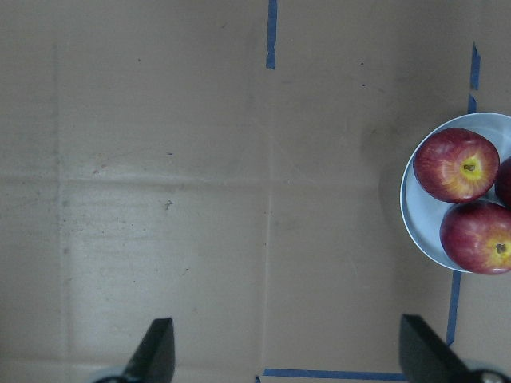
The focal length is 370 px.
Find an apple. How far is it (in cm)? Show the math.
Position in the image: (457, 163)
Endpoints: (441, 200), (469, 131)
Size in the image = √((469 - 441)² + (200 - 131)²) = 74 px
Physical size ≈ 7.5 cm
Depth = focal length × physical size / size in the image = 370 × 7.5 / 74 = 37.5 cm
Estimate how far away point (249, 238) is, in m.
0.44
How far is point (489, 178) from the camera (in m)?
0.36
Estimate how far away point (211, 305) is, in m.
0.45
